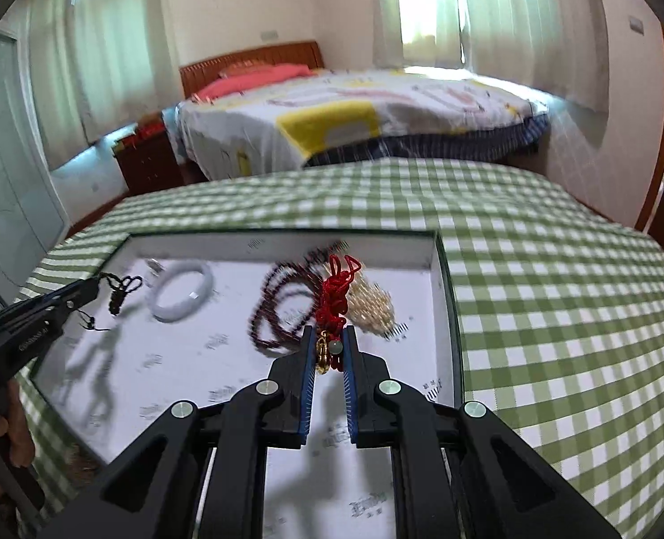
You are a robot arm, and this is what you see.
**Question:** The pale bead @ (335, 347) or the surface at (134, 100): which one is nearer the camera?
**Answer:** pale bead @ (335, 347)

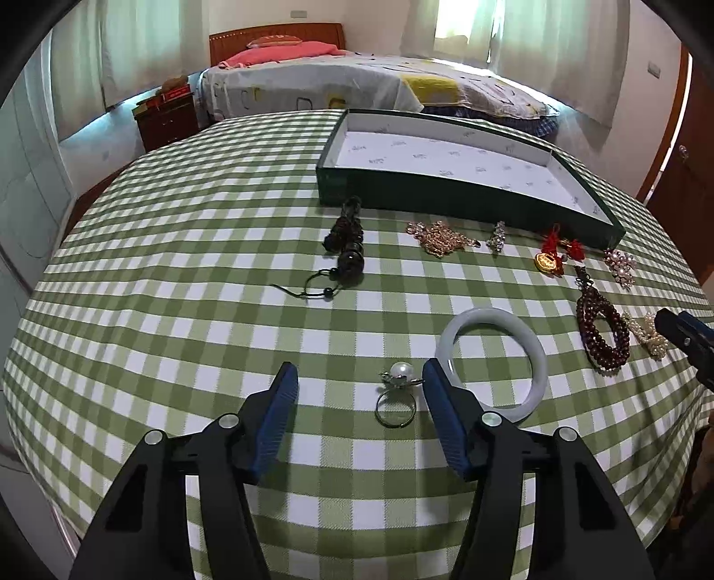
**Question:** The tray @ (446, 196) or the surface at (385, 384): which one is nearer the camera?
**Answer:** surface at (385, 384)

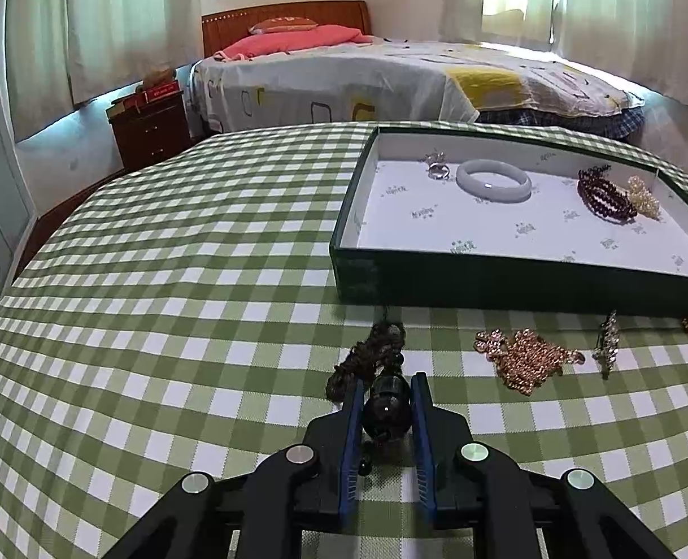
**Question:** The surface at (134, 143) or the green-checked tabletop @ (157, 352): which one is nearer the camera?
**Answer:** green-checked tabletop @ (157, 352)

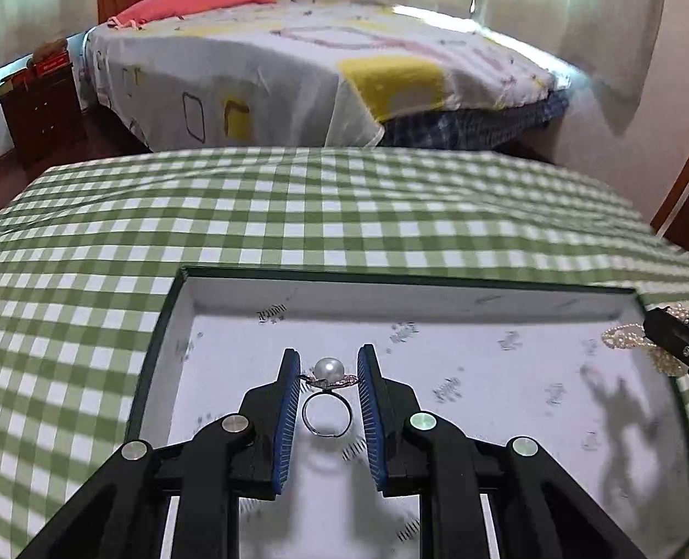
**Question:** The surface at (114, 253) or the dark-rimmed tray @ (155, 347): which one is nearer the camera?
**Answer:** dark-rimmed tray @ (155, 347)

